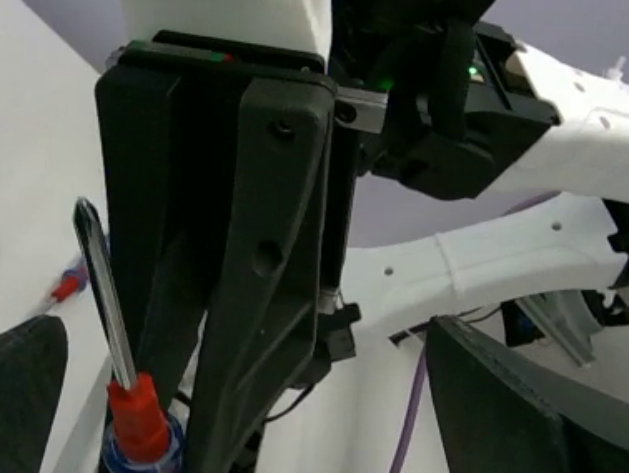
> What is the true 3D distance from the spot at pixel [130, 67] to the spot at pixel [621, 185] in meters? Reply in plain English.
About 0.293 m, straight-line.
> How far into the scene is the spot at pixel [130, 67], counting from the camera in meters? Reply in plain English.
About 0.169 m.
> Give the depth of the spot at pixel [496, 42] relative to the camera. (Unit: meters) Reply in plain English.
Depth: 0.314 m.
> Tell me how far into the scene the spot at pixel [440, 194] sits, measured from the camera. (Unit: meters) Reply in plain English.
It's roughly 0.292 m from the lens.
> For this image, determine the depth of the spot at pixel [621, 185]. (Unit: meters) Reply in plain English.
The spot at pixel [621, 185] sits about 0.367 m away.
> Are the camera and the spot at pixel [268, 2] separated by more than 0.41 m?
no
> Which is nearer in depth, the spot at pixel [19, 97] or the spot at pixel [406, 54]? Reply in plain English.
Going with the spot at pixel [406, 54].
